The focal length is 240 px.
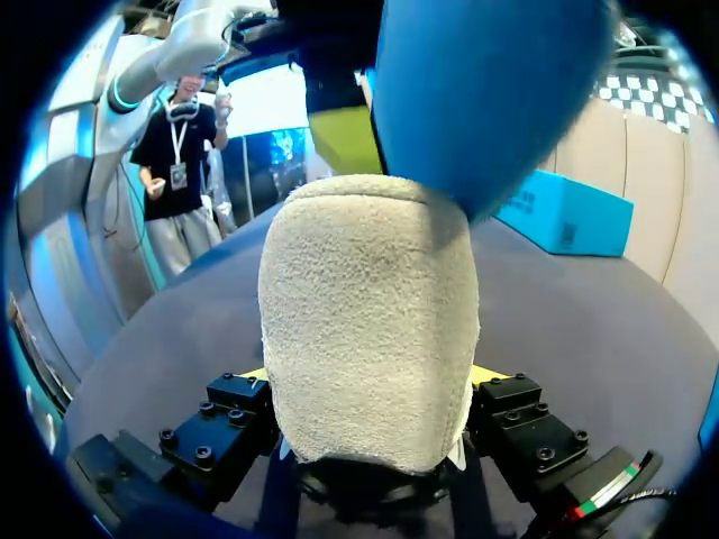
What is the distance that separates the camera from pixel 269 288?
0.059 meters

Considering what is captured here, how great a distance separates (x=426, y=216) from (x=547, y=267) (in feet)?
1.140

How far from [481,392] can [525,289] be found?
224 millimetres

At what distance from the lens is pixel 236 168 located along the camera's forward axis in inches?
59.48

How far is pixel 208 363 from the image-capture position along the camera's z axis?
0.151m

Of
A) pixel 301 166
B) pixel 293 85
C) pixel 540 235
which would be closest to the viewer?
pixel 540 235

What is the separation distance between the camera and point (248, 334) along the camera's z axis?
187 mm

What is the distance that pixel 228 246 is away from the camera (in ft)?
1.291

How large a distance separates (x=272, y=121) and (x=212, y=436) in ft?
6.182

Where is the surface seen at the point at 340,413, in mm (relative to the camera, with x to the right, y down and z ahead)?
(-9, 35, 53)

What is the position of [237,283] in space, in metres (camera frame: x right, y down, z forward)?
(-0.178, 0.009, 0.269)

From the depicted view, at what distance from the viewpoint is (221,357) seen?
159 mm

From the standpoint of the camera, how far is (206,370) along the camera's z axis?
5.72 inches

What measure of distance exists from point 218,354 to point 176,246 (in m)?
1.133

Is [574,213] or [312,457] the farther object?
[574,213]

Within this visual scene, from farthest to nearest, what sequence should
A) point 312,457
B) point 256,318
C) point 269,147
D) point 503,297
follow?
1. point 269,147
2. point 503,297
3. point 256,318
4. point 312,457

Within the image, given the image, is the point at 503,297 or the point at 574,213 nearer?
the point at 503,297

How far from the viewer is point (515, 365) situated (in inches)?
5.91

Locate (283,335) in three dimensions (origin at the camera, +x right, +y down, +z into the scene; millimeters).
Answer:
(-24, 15, 58)

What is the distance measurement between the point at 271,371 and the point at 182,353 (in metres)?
0.181

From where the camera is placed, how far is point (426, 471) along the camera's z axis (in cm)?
5.1

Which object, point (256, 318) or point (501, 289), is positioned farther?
point (501, 289)

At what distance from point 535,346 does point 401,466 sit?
17.4 cm
